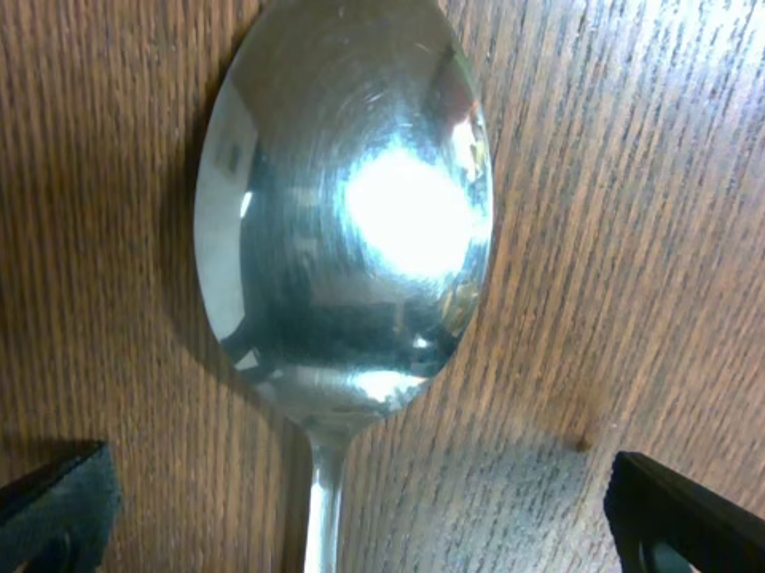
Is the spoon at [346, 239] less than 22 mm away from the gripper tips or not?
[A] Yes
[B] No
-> [B] No
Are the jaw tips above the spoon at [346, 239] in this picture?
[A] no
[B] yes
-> [A] no
